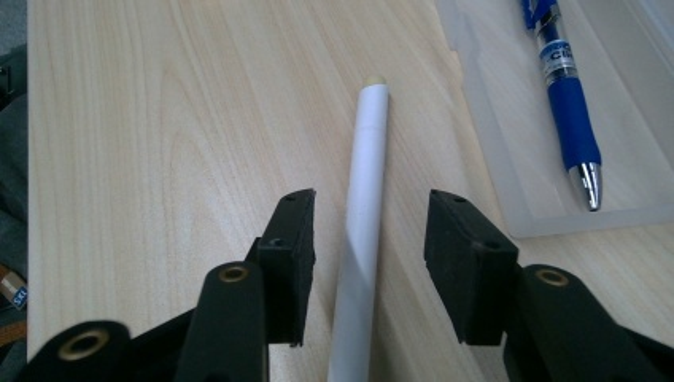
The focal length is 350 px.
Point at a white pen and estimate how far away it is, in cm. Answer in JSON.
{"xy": [364, 215], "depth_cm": 12.4}
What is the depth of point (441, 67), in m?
0.160
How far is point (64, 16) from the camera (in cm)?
19.7
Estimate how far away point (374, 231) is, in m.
0.123
